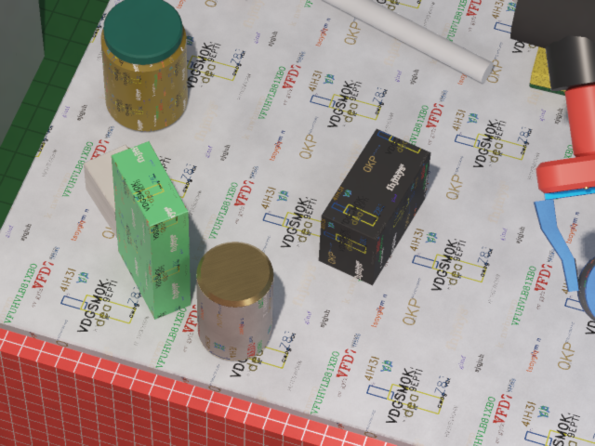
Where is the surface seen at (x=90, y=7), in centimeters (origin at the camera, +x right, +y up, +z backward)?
(-32.7, 34.0, -358.3)

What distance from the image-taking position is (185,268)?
2.21 meters

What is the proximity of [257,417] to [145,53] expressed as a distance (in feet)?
1.90

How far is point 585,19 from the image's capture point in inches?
75.84

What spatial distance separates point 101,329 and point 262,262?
0.19m

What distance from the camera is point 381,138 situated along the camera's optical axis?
2288 mm

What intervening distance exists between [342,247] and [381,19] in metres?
0.31

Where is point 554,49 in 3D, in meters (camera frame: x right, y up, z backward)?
(0.221, 0.149, -1.949)

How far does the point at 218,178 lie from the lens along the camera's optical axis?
2.36 meters

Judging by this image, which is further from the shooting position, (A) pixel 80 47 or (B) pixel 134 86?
(A) pixel 80 47

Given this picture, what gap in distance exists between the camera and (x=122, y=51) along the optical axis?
228.6cm

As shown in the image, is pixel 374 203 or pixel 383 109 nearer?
pixel 374 203

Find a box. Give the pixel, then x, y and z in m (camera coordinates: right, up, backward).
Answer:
(152, 229), at (-0.137, -0.007, -2.127)

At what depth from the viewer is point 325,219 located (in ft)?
7.34

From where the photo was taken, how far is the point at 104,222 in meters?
2.33

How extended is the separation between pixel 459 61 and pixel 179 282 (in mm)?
420

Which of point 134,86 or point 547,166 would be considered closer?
point 547,166

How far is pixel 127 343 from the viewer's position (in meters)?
2.25
